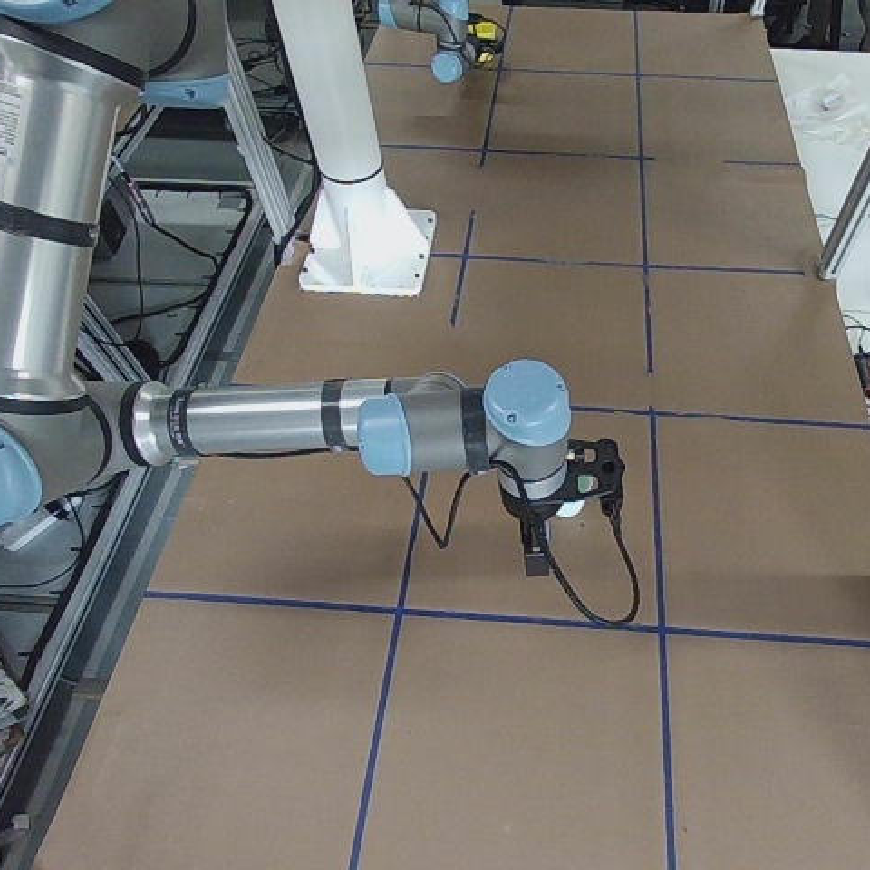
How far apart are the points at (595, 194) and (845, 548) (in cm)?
98.9
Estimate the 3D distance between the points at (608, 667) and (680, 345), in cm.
65.3
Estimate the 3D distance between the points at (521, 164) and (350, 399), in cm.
116.9
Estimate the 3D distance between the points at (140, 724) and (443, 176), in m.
1.29
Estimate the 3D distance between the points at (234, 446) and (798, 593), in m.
0.84
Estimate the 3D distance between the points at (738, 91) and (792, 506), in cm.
132.2
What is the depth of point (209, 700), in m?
0.95
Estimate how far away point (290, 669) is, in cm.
97.5
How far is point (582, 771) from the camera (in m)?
0.90
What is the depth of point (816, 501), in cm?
113.3
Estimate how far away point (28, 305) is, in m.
0.57
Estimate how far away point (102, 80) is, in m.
0.54
